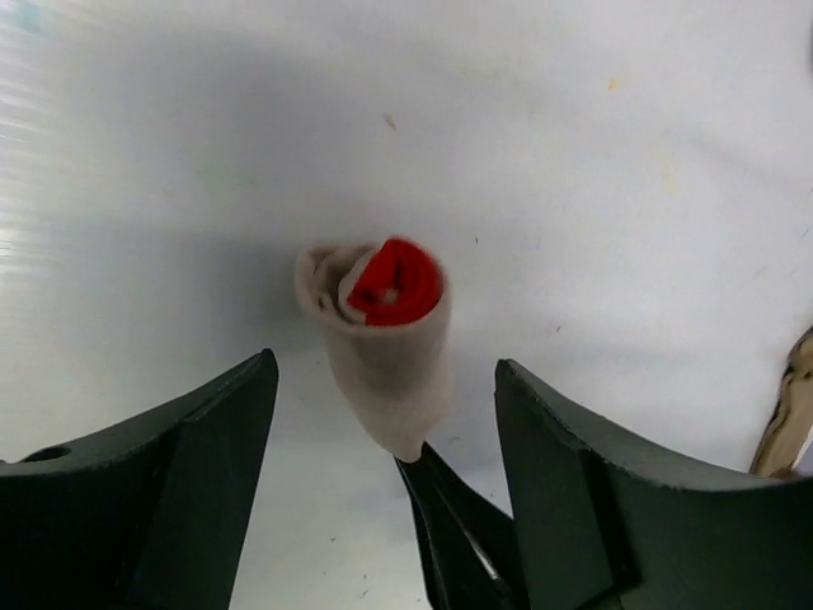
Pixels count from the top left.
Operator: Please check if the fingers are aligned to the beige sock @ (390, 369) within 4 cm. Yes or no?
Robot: yes
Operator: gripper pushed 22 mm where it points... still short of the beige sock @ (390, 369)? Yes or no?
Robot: no
